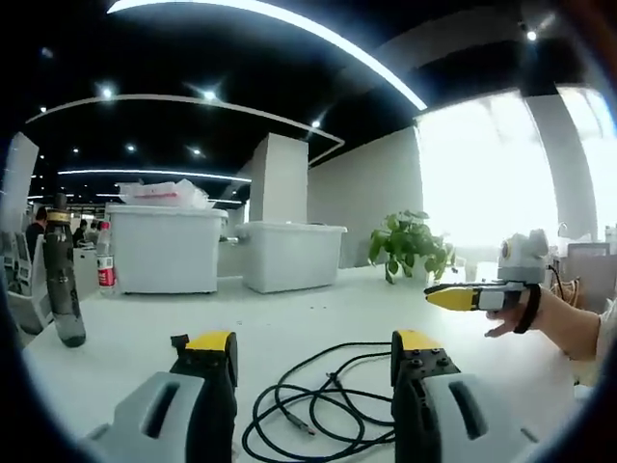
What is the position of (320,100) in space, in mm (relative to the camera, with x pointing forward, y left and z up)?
(2343, -70, 1830)

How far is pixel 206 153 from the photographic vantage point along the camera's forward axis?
3.468 meters

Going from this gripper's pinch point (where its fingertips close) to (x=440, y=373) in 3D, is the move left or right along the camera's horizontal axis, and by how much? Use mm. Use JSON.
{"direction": "right", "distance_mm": 52}

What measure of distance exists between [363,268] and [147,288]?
118.9 centimetres

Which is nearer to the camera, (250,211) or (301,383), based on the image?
(301,383)

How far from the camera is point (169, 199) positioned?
503 mm

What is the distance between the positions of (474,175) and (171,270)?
264.2 cm

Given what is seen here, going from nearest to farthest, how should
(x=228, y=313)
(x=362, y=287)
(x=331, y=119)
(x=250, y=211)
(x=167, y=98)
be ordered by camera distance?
(x=228, y=313)
(x=362, y=287)
(x=167, y=98)
(x=331, y=119)
(x=250, y=211)

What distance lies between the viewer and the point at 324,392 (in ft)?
0.607

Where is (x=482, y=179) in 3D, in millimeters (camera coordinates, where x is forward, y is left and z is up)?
(1619, -1834, 610)

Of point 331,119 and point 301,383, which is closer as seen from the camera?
point 301,383

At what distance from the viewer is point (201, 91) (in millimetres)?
1861

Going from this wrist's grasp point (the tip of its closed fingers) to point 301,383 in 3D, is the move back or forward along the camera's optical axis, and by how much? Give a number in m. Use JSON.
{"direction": "forward", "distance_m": 0.085}

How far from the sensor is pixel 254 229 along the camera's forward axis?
0.633 metres

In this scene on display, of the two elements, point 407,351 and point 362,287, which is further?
point 362,287

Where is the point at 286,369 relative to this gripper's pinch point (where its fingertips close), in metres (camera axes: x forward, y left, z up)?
(0.115, 0.037, -0.137)

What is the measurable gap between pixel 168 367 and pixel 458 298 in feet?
1.251

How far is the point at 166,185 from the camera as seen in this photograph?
1.605 ft

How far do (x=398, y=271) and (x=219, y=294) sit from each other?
81.7 cm

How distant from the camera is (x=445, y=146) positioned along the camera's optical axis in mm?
1980

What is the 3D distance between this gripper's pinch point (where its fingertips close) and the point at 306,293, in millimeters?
581

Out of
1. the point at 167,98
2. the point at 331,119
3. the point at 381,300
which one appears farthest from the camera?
the point at 331,119

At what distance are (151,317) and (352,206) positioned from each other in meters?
3.200

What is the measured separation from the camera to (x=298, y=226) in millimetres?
687

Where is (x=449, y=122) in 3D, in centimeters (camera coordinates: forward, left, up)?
(188.0, -170.4, 142.7)

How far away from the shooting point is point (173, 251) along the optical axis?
504 mm

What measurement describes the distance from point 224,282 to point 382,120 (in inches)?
119.95
